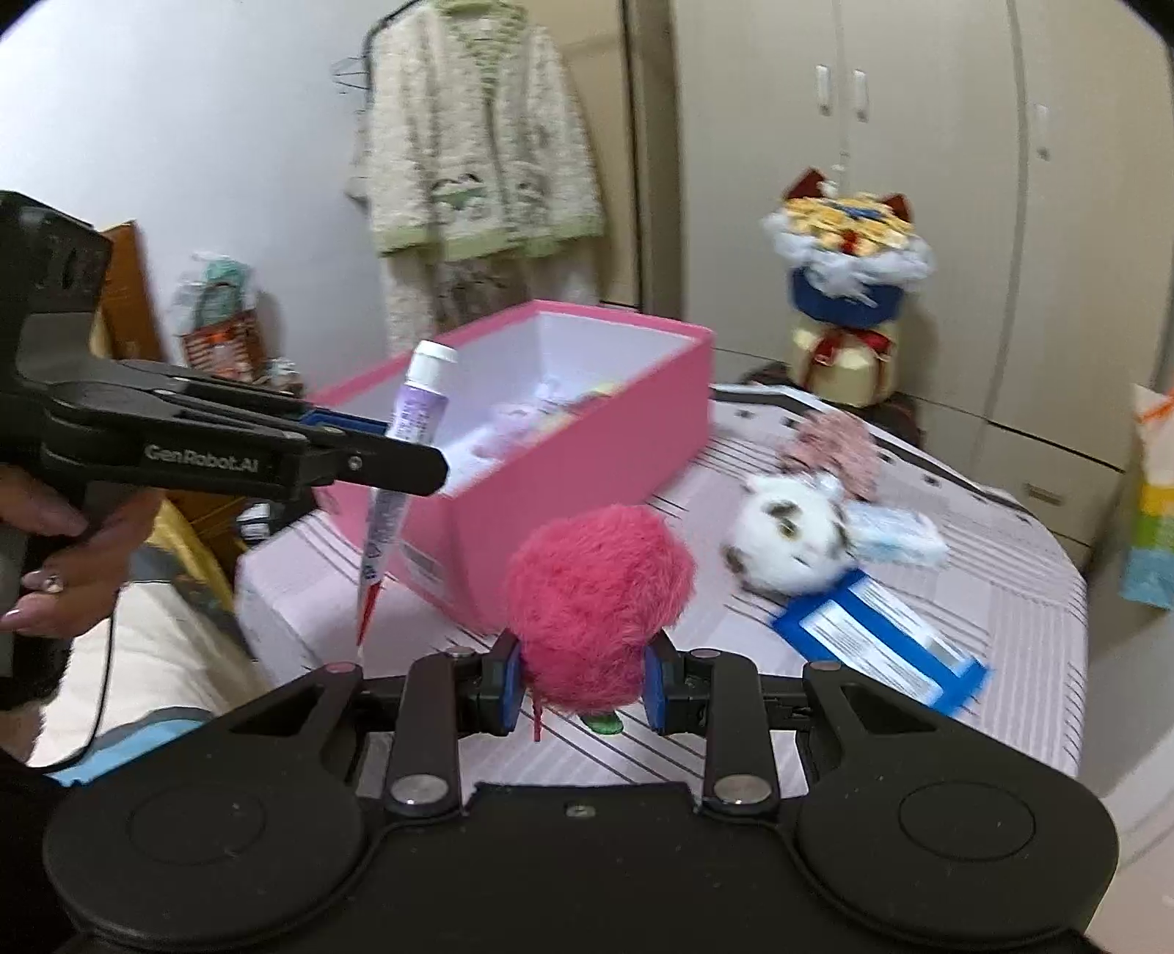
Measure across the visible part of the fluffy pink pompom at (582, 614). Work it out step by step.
Physical size ≈ 4.4 cm
Endpoints: (514, 632), (691, 587)
Size in the image = √((691 - 514)² + (632 - 587)²) = 183 px
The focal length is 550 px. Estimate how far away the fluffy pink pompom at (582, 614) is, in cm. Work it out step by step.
Distance = focal length × physical size / size in the image = 550 × 4.4 / 183 = 13.2 cm
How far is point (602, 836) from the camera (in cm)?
5.1
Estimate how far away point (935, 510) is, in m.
0.414
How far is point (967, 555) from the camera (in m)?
0.364
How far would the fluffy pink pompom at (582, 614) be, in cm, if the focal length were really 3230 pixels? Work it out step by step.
Distance = focal length × physical size / size in the image = 3230 × 4.4 / 183 = 77.7 cm
